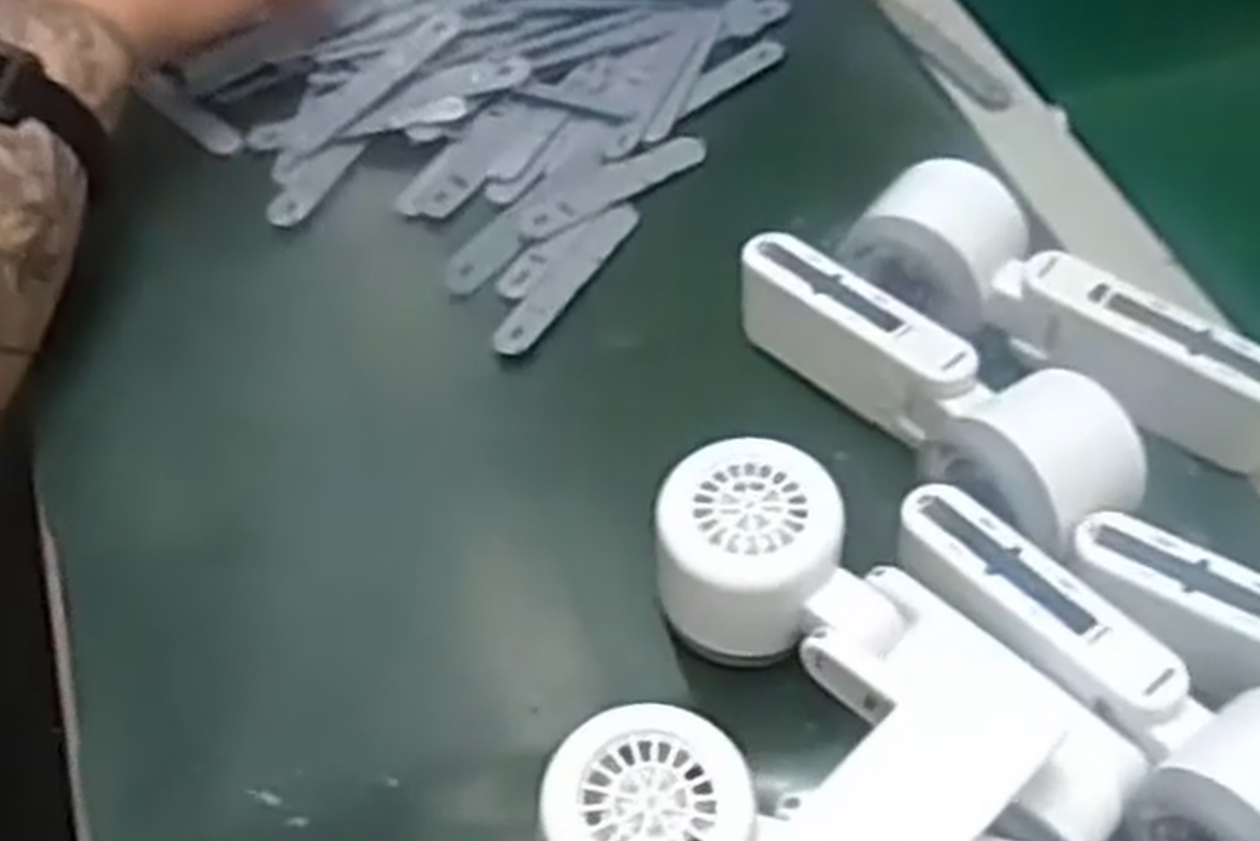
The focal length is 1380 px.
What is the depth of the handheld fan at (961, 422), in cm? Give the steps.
Endpoints: (740, 255), (1139, 506)
Physical size ≈ 16.6 cm
Size in pixels = sqrt((1139 - 740)^2 + (506 - 255)^2) = 471 px
Depth = focal length * physical size / size in pixels = 1380 * 16.6 / 471 = 48.6 cm
